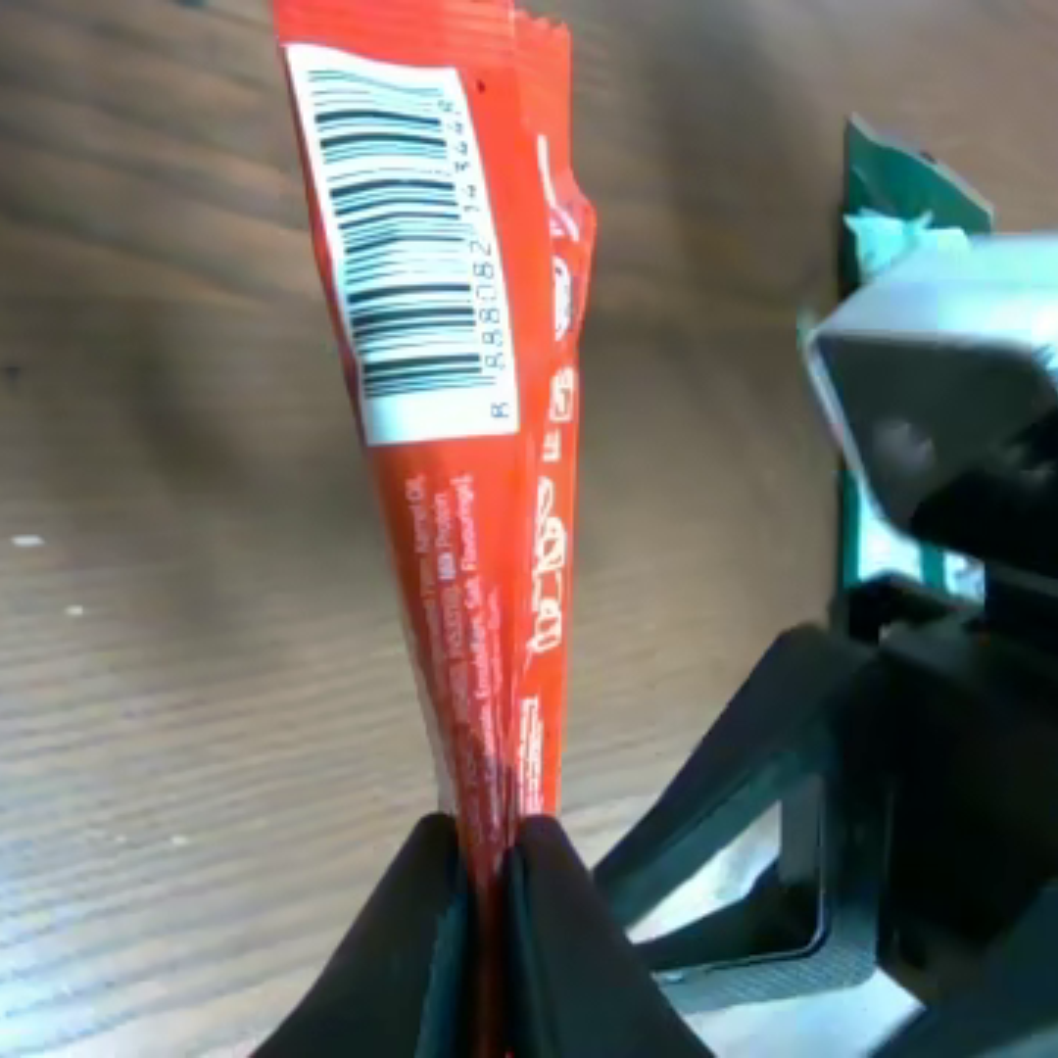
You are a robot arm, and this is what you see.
The estimated length of the barcode near (386, 121) is 3.4 cm.
In reality, the barcode near (386, 121) is 1.6 cm wide.
